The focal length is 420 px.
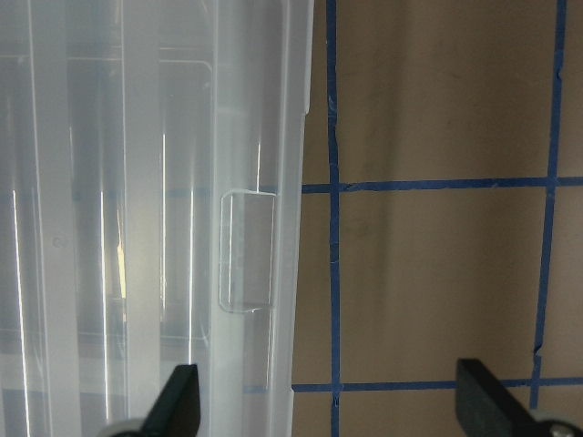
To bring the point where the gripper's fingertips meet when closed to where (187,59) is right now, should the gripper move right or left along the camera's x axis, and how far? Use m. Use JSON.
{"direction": "left", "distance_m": 0.121}

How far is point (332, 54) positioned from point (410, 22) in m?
0.085

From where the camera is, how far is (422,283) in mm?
482

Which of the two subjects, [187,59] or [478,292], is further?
[478,292]

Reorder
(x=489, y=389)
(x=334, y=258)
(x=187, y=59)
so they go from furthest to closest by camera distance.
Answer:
(x=334, y=258), (x=187, y=59), (x=489, y=389)

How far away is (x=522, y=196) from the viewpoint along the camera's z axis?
465 mm

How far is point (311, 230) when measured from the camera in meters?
0.471

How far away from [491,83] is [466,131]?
0.180 ft

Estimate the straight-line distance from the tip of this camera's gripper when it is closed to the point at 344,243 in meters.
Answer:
0.318

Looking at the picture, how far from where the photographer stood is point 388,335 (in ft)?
1.616

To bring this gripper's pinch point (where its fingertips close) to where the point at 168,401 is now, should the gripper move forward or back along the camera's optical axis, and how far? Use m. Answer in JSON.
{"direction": "back", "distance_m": 0.041}

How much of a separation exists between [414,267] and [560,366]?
0.714ft

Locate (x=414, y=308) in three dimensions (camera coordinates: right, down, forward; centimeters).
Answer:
(13.8, 10.3, 48.7)

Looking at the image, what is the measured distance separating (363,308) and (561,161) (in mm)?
269

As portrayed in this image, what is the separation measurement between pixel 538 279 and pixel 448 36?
28.6 cm

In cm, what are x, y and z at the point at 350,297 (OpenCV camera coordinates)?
(6.5, 9.0, 48.4)

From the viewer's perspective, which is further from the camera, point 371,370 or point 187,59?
point 371,370

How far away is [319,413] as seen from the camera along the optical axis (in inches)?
20.02

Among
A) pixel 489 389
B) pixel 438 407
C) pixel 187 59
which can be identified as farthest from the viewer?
pixel 438 407

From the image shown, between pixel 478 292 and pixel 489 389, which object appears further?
pixel 478 292

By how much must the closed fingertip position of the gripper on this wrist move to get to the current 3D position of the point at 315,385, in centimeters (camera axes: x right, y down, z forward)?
(1.5, 14.1, 34.3)

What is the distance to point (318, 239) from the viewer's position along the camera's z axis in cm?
47.3

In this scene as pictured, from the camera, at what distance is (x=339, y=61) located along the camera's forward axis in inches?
17.37

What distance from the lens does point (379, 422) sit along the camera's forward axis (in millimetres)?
511

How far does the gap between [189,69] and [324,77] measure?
0.139 m

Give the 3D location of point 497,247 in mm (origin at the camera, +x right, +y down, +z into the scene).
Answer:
(229, 32, 475)

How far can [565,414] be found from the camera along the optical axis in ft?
1.672
